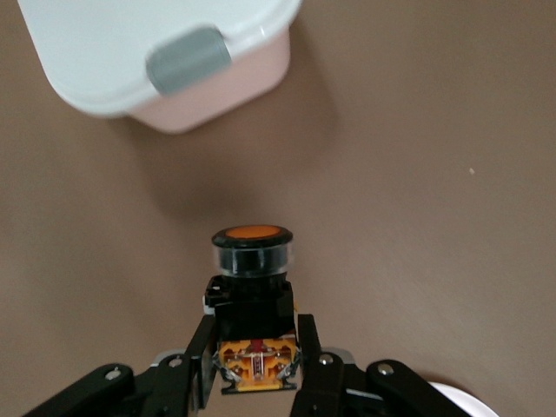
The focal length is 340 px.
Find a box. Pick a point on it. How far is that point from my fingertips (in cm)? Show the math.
Where the fingertips would meet: at (257, 332), depth ~ 16.4 cm
Box: at (130, 52), depth ~ 27.5 cm
Forward = object depth - fingertip depth = 27.5 - 16.4 = 11.1 cm
Right of the fingertips ~ -11.2 cm
Down from the fingertips ~ -19.0 cm
Total distance = sqrt(forward**2 + right**2 + down**2) = sqrt(11.1**2 + (-11.2)**2 + (-19.0)**2) = 24.7 cm
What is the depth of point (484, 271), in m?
0.363
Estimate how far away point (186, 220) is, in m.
0.413
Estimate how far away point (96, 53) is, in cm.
27.9
